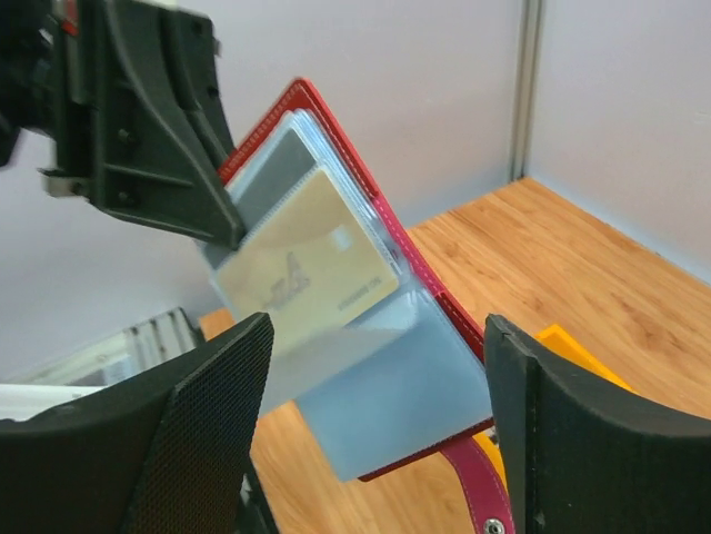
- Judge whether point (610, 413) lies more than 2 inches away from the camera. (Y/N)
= Y.
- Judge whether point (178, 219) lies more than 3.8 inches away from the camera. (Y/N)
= Y.
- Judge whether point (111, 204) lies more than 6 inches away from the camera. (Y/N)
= Y.
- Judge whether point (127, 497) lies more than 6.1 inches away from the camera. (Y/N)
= N.
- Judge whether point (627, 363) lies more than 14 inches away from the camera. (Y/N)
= Y.
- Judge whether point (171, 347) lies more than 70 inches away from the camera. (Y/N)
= N.
